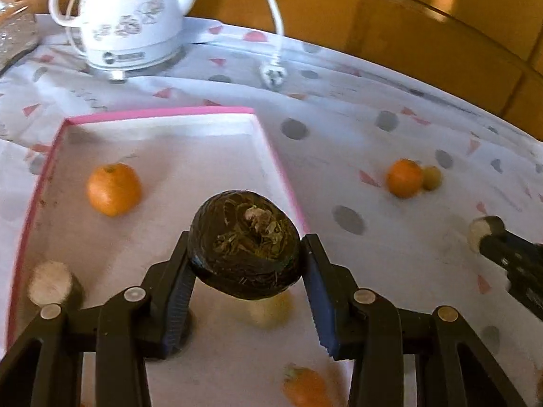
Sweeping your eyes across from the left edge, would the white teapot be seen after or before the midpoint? before
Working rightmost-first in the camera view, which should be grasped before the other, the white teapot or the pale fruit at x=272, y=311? the pale fruit
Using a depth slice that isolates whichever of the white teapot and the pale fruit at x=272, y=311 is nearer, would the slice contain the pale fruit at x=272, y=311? yes
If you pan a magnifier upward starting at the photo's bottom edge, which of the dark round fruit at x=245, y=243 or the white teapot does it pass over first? the dark round fruit
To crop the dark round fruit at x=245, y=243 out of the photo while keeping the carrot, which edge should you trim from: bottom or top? top
